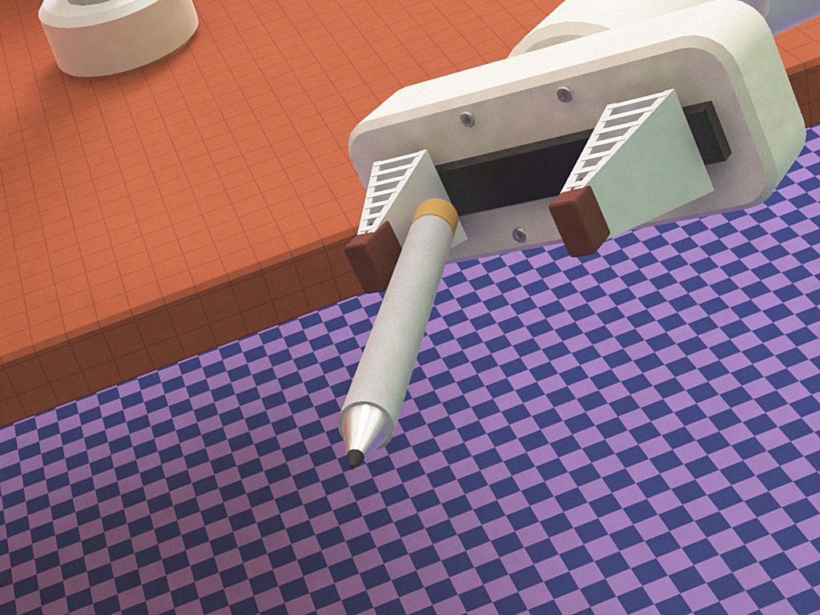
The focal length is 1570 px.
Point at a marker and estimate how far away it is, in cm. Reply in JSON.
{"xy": [397, 333], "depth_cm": 37.2}
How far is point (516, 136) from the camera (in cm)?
45.4
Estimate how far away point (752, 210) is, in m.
2.087
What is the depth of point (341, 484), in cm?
182.3
